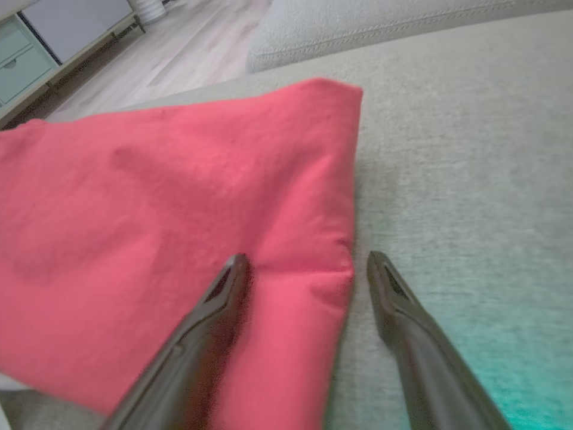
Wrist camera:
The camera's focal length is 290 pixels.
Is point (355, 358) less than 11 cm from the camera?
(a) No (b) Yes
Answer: (b)
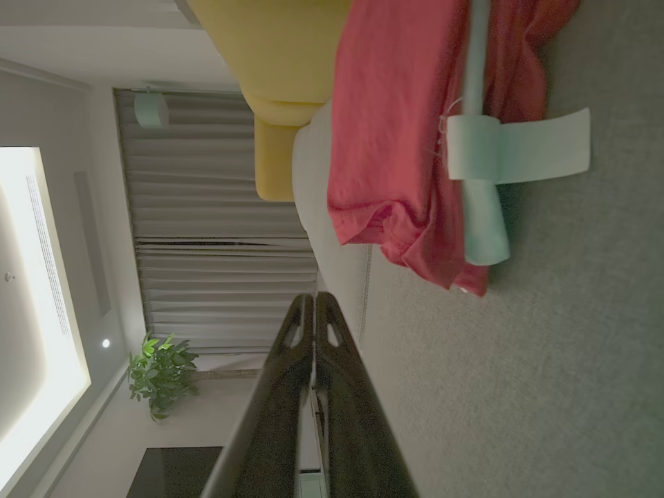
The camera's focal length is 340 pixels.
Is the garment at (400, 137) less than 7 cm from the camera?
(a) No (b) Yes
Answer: (a)
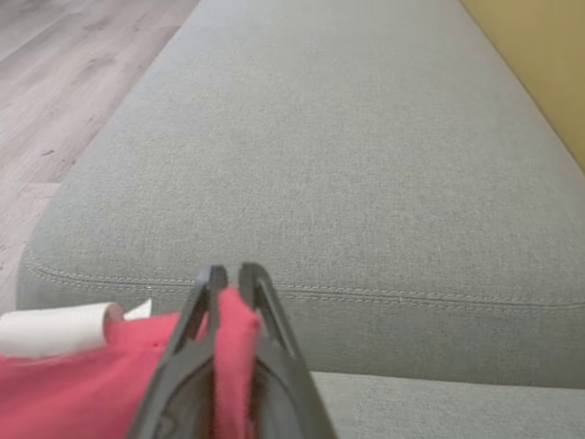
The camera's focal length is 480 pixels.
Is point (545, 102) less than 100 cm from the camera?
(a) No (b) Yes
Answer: (b)
